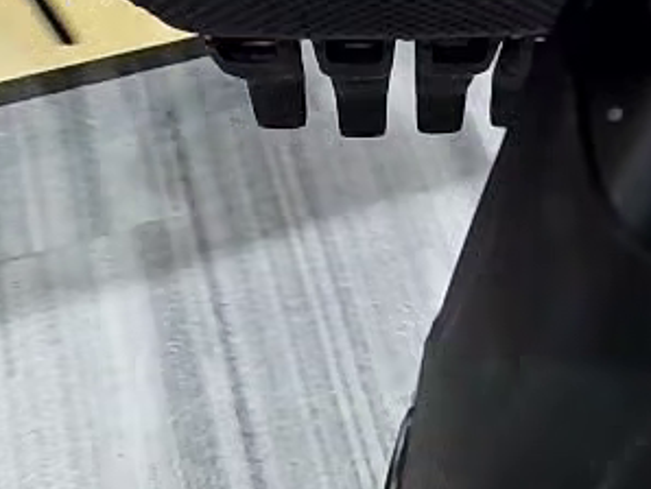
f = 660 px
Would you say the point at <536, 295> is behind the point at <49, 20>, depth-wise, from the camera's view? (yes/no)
no
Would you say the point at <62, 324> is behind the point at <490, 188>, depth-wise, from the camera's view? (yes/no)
yes
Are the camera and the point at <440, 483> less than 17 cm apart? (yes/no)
yes
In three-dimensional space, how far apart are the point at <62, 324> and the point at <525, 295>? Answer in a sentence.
That's roughly 63.7 cm.
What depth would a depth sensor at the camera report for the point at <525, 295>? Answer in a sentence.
The point at <525, 295> sits about 6.1 cm away.
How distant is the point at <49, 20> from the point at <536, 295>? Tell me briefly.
Somewhere around 59.4 cm.
